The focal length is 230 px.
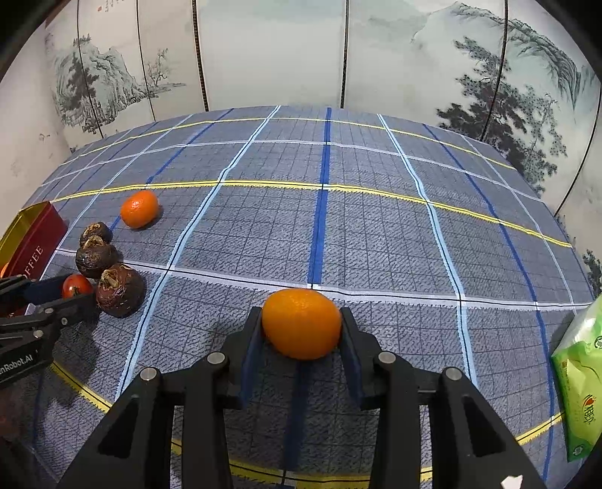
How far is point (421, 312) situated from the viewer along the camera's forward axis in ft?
0.416

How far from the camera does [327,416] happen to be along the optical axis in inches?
3.62

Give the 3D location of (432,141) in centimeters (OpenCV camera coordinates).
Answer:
(23.2, -19.8, 31.8)

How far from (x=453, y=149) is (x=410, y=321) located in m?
0.358

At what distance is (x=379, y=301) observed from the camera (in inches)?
5.25

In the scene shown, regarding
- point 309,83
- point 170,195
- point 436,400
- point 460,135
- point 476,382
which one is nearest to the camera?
point 436,400

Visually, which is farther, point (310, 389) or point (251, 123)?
point (251, 123)

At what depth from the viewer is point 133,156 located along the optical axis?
0.298 m

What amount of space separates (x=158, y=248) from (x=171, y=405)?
13.5cm

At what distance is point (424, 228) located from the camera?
17.5 cm

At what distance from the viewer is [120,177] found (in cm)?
25.0

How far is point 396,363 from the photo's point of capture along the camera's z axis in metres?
0.070

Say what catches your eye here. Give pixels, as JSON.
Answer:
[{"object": "tomato", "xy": [77, 286]}, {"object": "green packet", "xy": [579, 376]}, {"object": "painted folding screen", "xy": [271, 49]}]

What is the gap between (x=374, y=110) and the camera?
0.624 m

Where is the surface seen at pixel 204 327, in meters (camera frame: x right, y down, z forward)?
(-0.055, 0.042, 0.123)

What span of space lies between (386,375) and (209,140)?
35.3cm

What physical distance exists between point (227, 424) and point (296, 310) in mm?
70

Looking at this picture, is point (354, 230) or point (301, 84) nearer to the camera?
point (354, 230)
